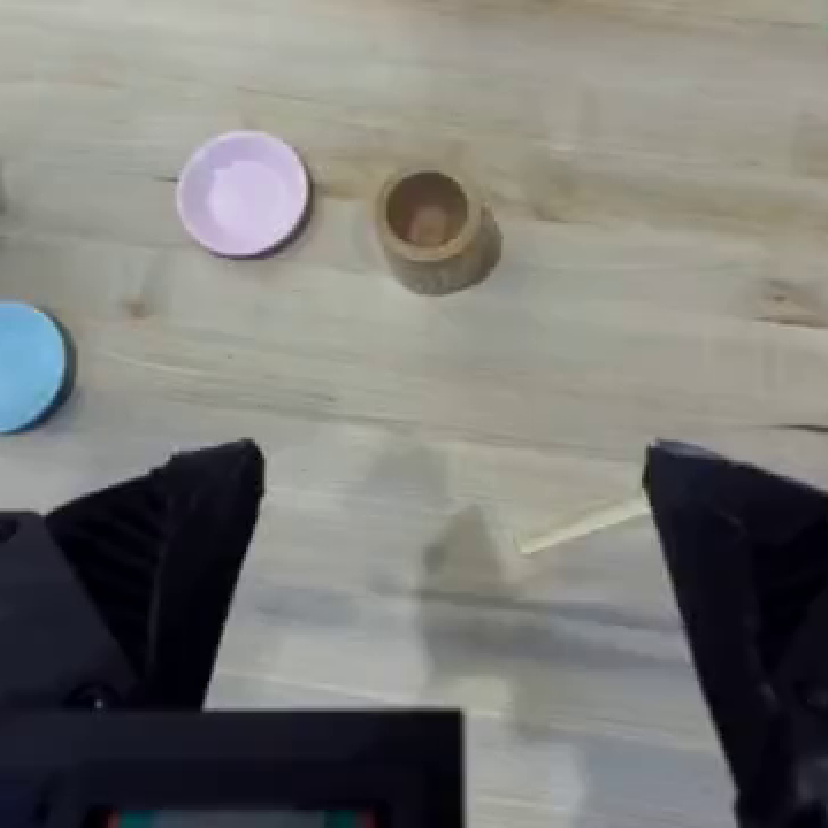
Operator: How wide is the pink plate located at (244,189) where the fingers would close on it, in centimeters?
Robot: 8.2 centimeters
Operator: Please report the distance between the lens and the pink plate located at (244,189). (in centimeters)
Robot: 50.7 centimeters
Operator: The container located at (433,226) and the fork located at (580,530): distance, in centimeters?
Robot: 18.9 centimeters
